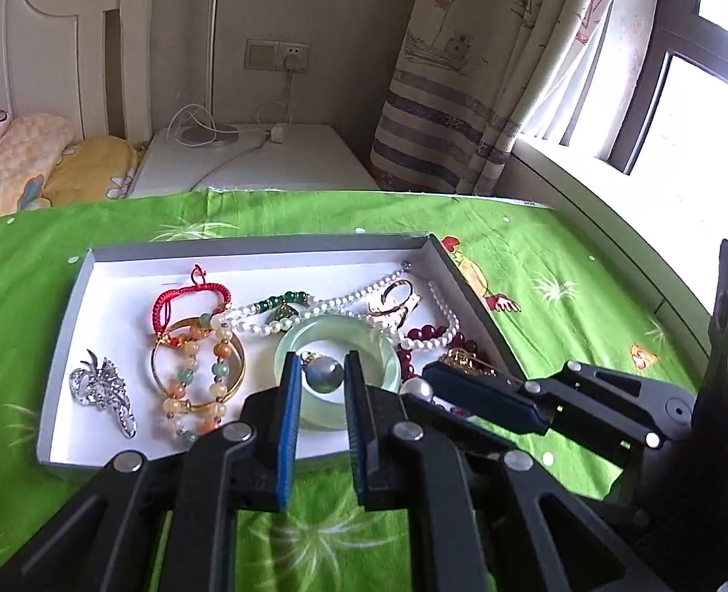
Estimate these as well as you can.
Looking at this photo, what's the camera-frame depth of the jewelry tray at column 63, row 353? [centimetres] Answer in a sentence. The estimated depth of the jewelry tray at column 63, row 353 from the camera is 16 centimetres.
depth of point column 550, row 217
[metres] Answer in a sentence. The estimated depth of point column 550, row 217 from the camera is 0.51 metres.
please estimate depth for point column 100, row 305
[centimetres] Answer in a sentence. Point column 100, row 305 is at a depth of 21 centimetres.
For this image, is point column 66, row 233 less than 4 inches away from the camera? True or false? False.
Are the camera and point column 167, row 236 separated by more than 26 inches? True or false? False.
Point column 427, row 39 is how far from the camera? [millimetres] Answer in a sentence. Measured from the camera, point column 427, row 39 is 627 millimetres away.
